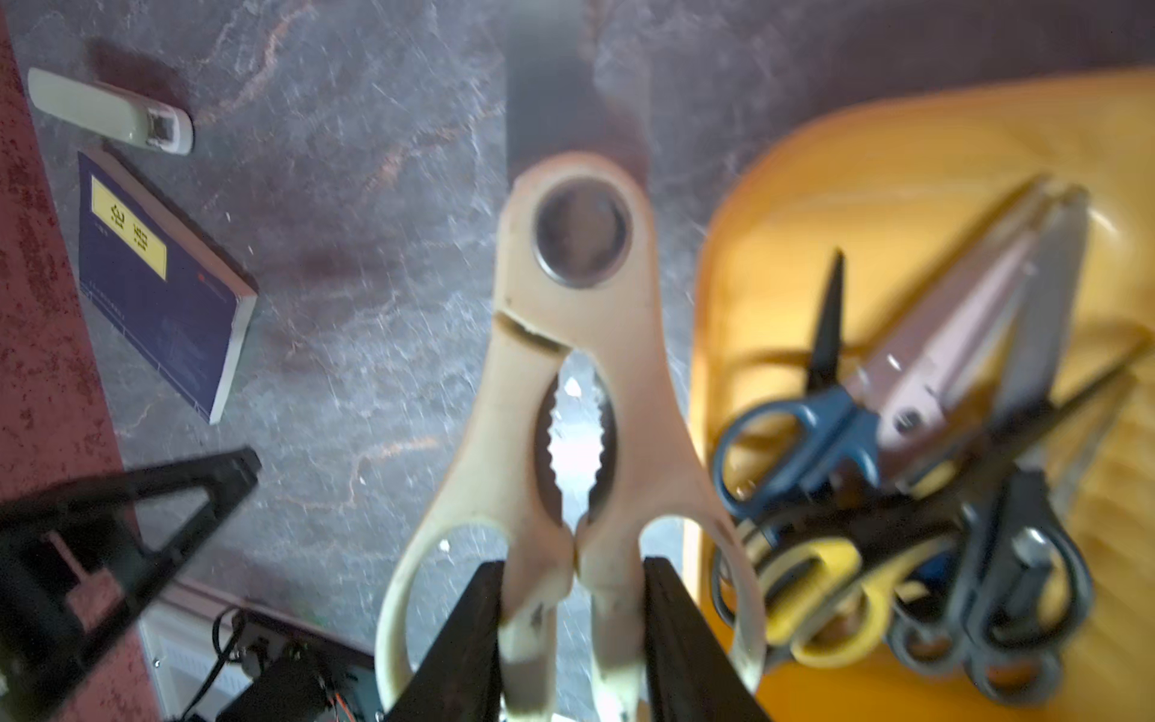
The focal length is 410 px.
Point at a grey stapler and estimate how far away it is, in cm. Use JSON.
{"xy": [112, 112], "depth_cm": 27.0}
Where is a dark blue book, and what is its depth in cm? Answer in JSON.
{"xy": [163, 281], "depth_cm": 32.7}
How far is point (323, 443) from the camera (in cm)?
32.1
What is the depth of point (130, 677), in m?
0.496
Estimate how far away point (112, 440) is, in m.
0.425
